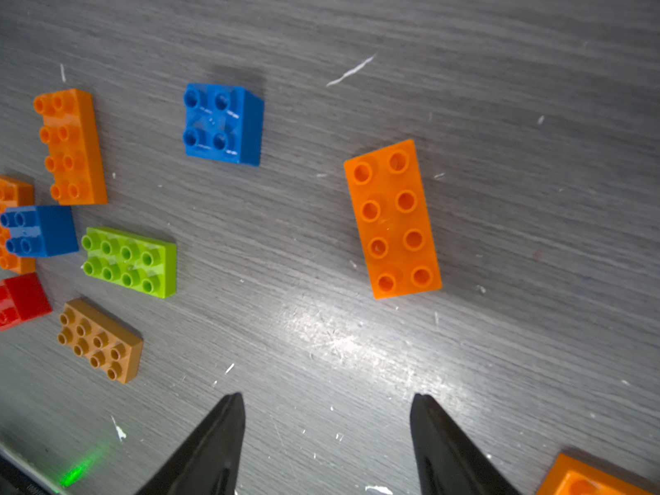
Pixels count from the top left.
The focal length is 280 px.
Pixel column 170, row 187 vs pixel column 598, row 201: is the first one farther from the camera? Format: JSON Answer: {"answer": true}
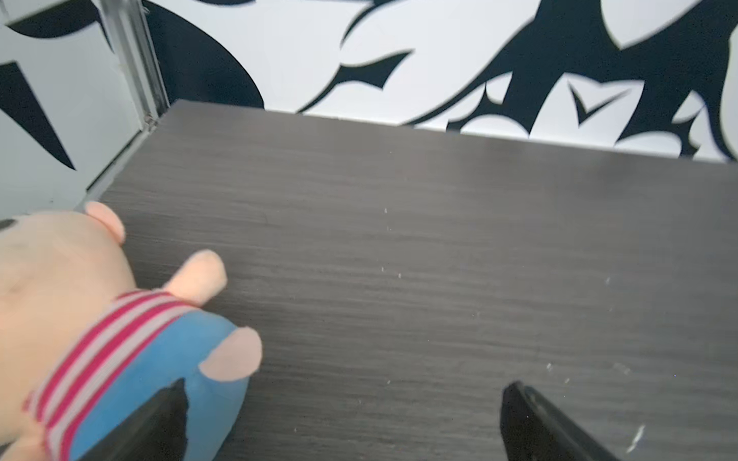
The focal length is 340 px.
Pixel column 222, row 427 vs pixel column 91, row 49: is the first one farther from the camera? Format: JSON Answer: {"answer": false}
